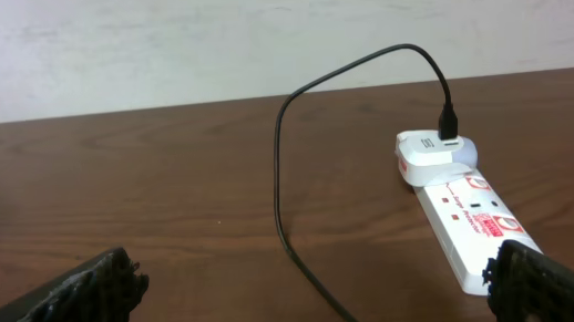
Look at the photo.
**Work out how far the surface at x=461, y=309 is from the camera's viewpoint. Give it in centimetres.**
24.9 cm

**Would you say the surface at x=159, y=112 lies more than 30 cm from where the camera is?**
yes

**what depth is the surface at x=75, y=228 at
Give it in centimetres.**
39.0 cm

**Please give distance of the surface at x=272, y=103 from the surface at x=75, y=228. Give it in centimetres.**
32.5 cm

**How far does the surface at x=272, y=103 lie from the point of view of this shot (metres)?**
0.588 m

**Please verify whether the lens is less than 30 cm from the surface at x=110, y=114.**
no

